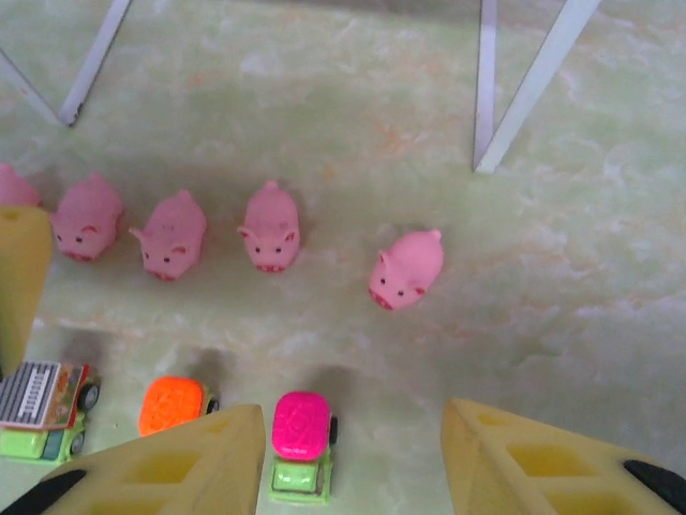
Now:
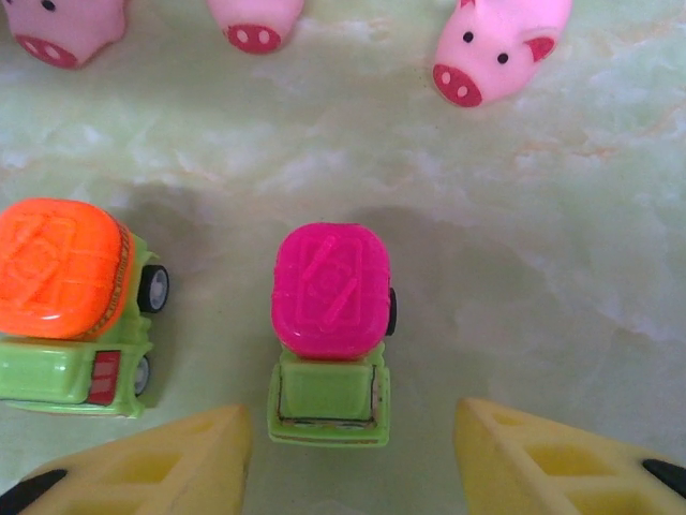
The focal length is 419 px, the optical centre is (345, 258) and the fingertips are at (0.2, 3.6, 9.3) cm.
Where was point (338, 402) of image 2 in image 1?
[301, 483]
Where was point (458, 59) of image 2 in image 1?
[378, 290]
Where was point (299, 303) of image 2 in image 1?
[284, 435]
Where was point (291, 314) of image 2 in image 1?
[281, 440]
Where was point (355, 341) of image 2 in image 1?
[309, 454]
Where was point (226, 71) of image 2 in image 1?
[255, 282]
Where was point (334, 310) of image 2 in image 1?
[300, 439]
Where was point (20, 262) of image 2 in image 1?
[161, 411]
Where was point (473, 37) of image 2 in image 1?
[385, 281]
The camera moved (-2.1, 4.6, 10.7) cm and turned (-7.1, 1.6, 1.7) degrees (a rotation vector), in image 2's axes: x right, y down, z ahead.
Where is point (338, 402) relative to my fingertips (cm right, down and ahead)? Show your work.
Match in image 1: (301, 483)
Lens distortion: small
Without the rotation = (301, 483) rotated by (7.1, -1.6, -1.7) degrees = (298, 422)
Shift in x = 298 − 338 = -40 px
Pixels from centre = 298 − 345 = -47 px
Depth = (focal length × move right − pixels from centre × move ahead) / shift = (419 × (-2.1) − (-47) × 10.7) / (-40) = (-879.9 − (-502.9)) / (-40) = -377 / (-40) = 9.4 cm
Right of the camera = (x − centre x) × depth / focal length = (338 − 345) × 9.4 / 419 = -0.2 cm
Down from the camera = (y − centre y) × depth / focal length = (402 − 258) × 9.4 / 419 = 3.2 cm
From the fingertips = (right, down, depth) − fingertips = (-0.2, 3.2, 9.4) − (0.2, 3.6, 9.3) = (-0.4, -0.4, 0.1) cm
Between the fingers? yes
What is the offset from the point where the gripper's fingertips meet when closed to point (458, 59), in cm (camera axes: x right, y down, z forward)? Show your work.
Match in image 1: (378, 290)
Lens distortion: small
Without the rotation = (378, 290) rotated by (7.1, -1.6, -1.7) degrees = (366, 237)
Shift in y = 237 − 59 = 178 px
Pixels from centre = 237 − 258 = -21 px
Depth = (focal length × move down − pixels from centre × move ahead) / shift = (419 × 4.6 − (-21) × 10.7) / 178 = (1927.4 − (-224.7)) / 178 = 2152.1 / 178 = 12.1 cm
Right of the camera = (x − centre x) × depth / focal length = (458 − 345) × 12.1 / 419 = 3.3 cm
Down from the camera = (y − centre y) × depth / focal length = (59 − 258) × 12.1 / 419 = -5.7 cm
From the fingertips = (right, down, depth) − fingertips = (3.3, -5.7, 12.1) − (0.2, 3.6, 9.3) = (3.1, -9.3, 2.8) cm
Between the fingers? no
